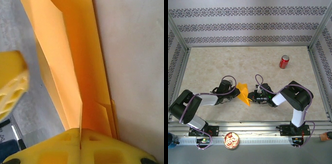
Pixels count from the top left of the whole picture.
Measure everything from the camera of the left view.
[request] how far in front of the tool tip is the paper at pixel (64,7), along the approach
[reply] About 0.8 in along the axis.
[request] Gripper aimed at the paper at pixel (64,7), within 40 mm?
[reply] no
